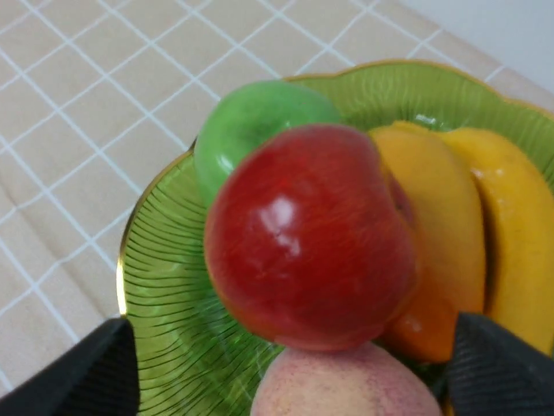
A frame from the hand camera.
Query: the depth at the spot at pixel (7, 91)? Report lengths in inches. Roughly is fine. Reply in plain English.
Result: Looking through the camera, the spot at pixel (7, 91) is about 12 inches away.
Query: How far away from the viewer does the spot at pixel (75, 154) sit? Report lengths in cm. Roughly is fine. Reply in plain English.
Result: Looking through the camera, the spot at pixel (75, 154) is about 30 centimeters away.
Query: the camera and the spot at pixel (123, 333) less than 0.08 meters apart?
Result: no
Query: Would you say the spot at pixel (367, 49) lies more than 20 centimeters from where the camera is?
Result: yes
